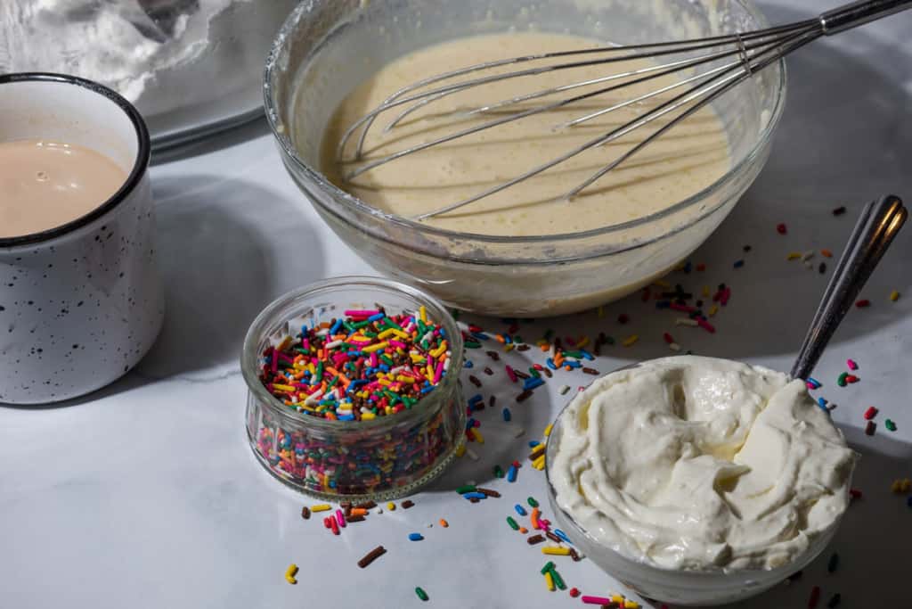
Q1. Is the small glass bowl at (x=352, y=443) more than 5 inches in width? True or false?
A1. False.

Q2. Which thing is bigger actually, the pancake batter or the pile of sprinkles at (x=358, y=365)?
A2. The pancake batter.

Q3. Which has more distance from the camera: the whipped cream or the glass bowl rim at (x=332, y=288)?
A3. The glass bowl rim.

